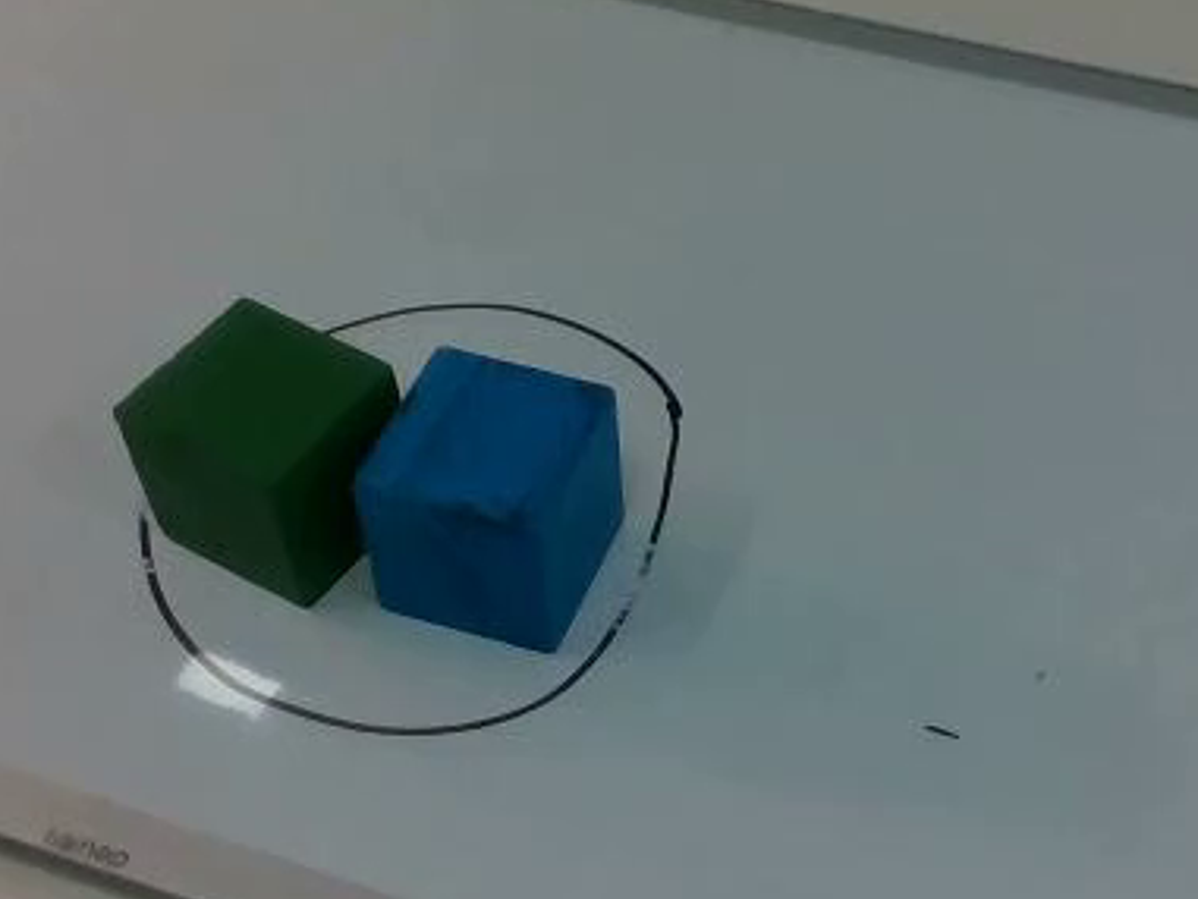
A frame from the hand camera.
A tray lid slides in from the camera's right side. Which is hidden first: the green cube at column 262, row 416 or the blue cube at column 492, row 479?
The blue cube.
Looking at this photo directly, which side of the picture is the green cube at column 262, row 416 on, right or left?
Left.
